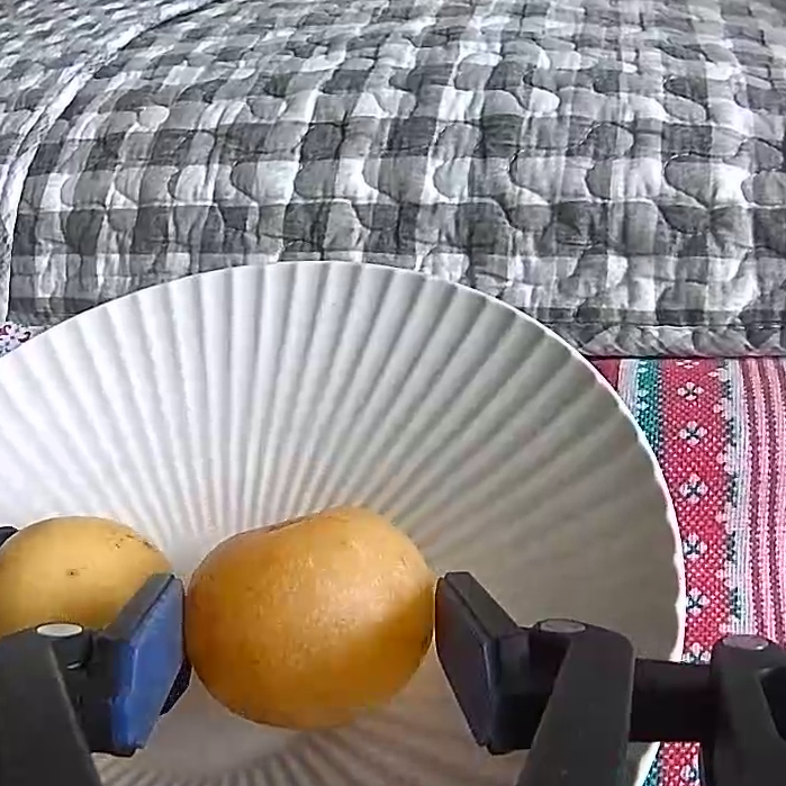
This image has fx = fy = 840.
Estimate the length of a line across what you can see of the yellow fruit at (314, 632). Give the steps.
Actual span ≈ 3.7 cm
Edge pixels: (284, 523), (340, 724)
Span in pixels = sqrt((340 - 284)^2 + (724 - 523)^2) = 209 px
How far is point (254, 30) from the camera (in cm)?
35.6
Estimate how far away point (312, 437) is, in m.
0.222
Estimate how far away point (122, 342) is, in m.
0.246
